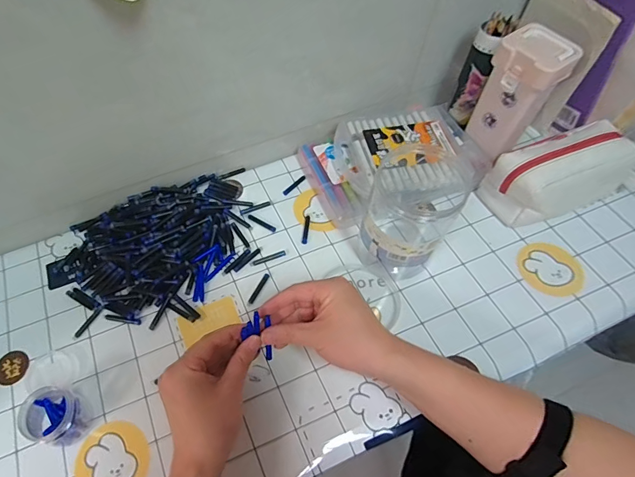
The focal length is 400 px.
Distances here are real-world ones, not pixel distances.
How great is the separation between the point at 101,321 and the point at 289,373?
0.811 ft

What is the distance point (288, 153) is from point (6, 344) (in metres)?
0.478

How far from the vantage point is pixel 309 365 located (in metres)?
0.471

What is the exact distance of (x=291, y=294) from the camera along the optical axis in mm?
422

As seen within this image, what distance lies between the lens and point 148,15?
14.94 inches

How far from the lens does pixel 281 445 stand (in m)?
0.423

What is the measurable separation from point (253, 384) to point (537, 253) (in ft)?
1.389

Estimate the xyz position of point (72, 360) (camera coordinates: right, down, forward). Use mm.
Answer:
(-297, 147, 444)

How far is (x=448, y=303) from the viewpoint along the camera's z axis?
53.6 cm

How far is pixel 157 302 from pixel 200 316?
5.9 cm

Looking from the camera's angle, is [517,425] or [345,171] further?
[345,171]

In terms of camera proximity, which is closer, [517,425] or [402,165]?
[517,425]

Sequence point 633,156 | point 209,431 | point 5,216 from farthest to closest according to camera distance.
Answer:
point 633,156 → point 5,216 → point 209,431

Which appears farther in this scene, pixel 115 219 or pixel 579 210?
pixel 579 210

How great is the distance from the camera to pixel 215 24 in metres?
0.425

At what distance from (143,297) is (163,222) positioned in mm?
107

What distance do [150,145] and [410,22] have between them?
39.7cm

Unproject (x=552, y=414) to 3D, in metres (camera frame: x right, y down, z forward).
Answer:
(0.203, 0.155, 0.377)

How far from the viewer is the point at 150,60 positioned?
1.369 ft

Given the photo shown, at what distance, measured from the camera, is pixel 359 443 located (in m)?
0.438

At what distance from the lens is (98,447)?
400mm

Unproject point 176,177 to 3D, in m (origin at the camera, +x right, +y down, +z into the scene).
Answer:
(-0.213, -0.092, 0.574)

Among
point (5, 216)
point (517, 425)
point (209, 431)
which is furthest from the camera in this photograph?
point (5, 216)
